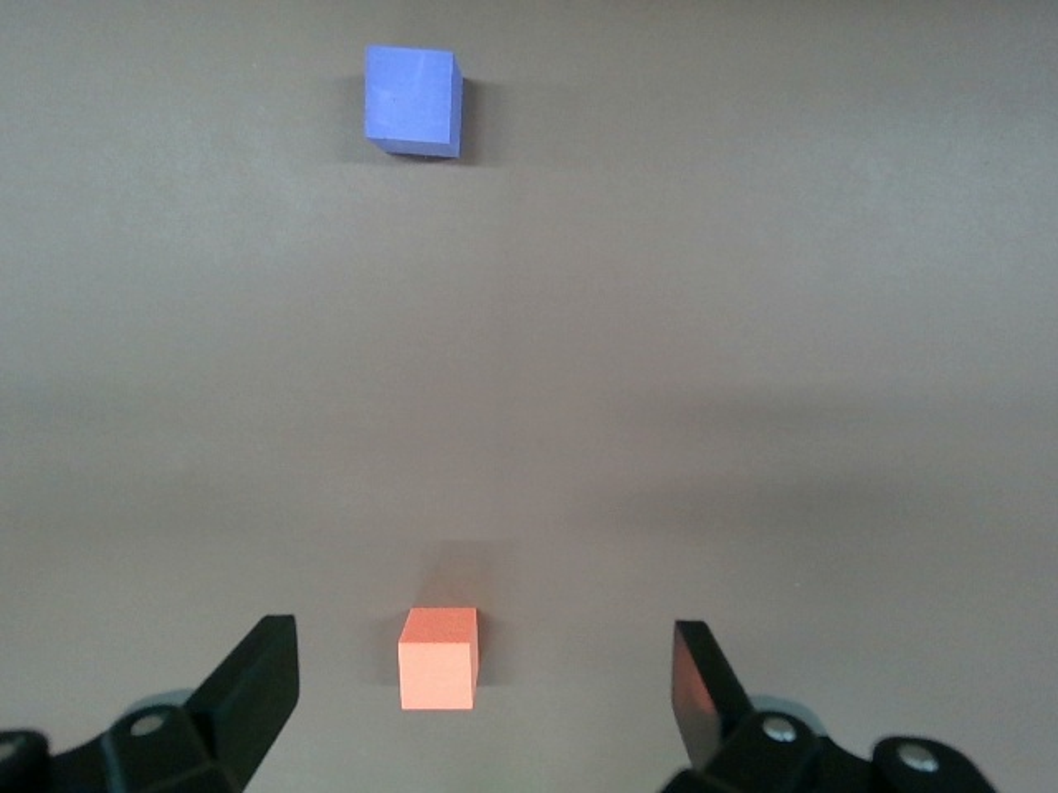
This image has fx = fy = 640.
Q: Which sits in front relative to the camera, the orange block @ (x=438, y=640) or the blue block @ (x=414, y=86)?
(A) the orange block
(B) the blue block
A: B
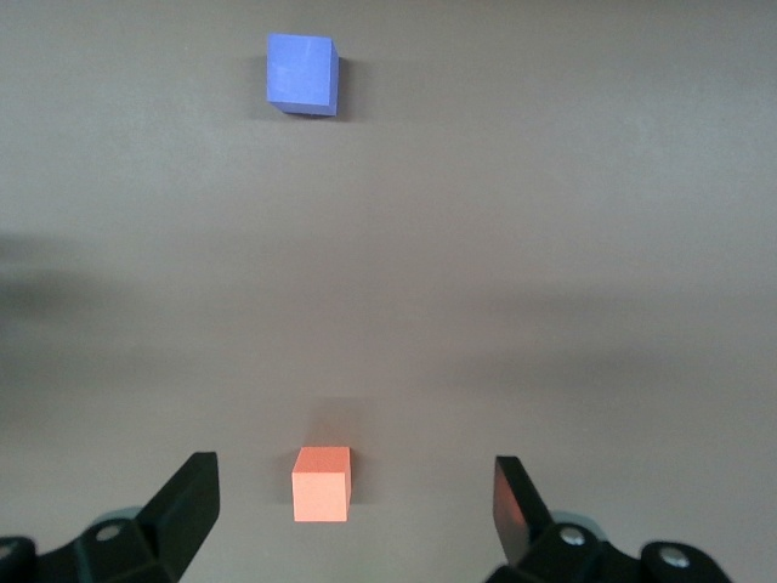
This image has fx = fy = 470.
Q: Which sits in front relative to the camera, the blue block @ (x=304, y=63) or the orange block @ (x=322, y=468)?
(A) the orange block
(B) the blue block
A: B
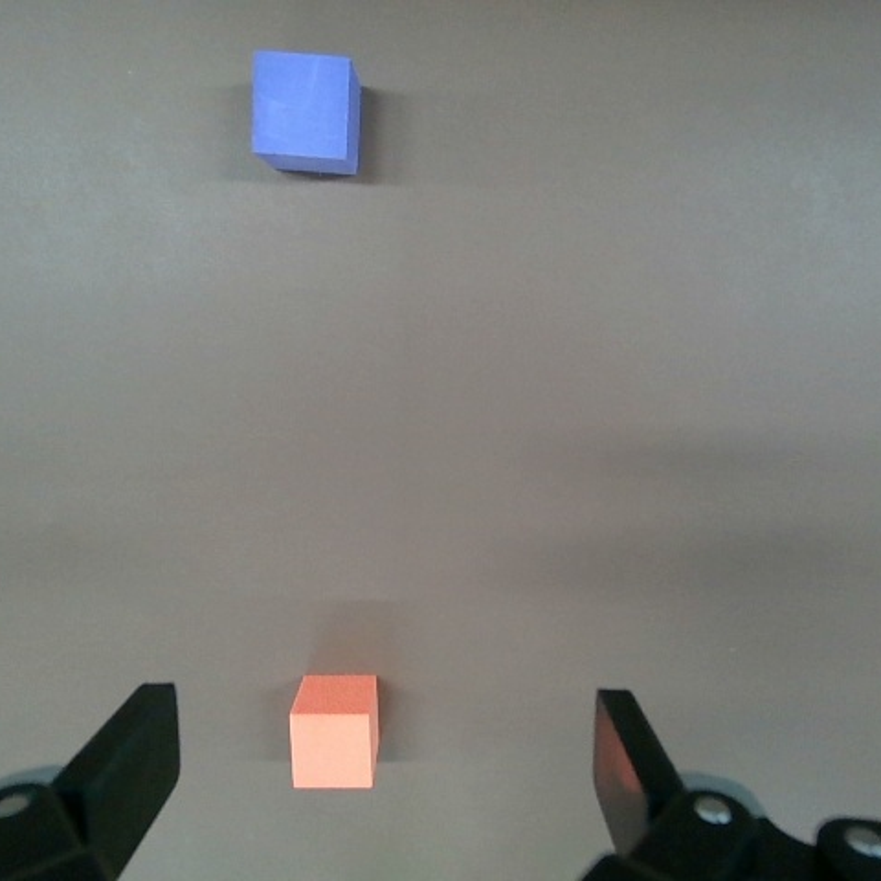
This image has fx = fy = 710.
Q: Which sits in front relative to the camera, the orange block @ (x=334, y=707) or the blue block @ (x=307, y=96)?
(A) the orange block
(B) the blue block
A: B
